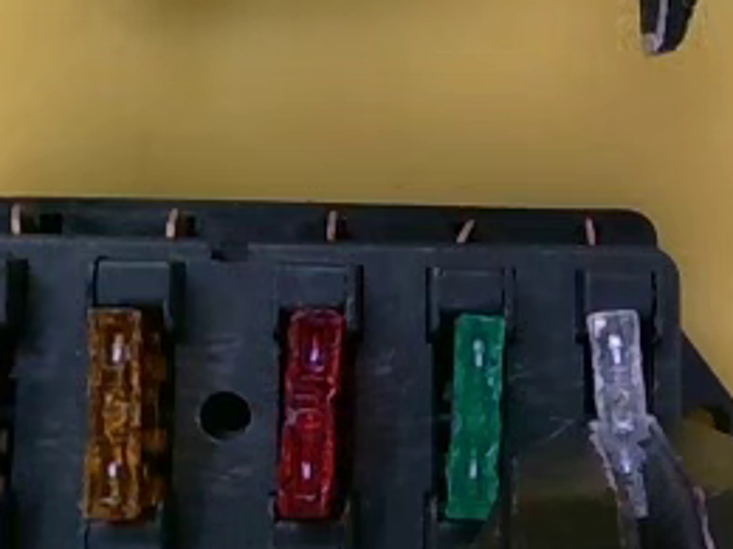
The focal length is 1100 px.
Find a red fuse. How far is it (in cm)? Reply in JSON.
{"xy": [311, 449], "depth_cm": 10.7}
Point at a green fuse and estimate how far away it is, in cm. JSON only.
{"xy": [475, 457], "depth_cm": 11.0}
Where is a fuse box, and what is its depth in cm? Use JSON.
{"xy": [40, 423], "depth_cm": 11.1}
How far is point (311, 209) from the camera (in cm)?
13.1
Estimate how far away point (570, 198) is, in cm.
13.6
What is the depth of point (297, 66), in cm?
13.8
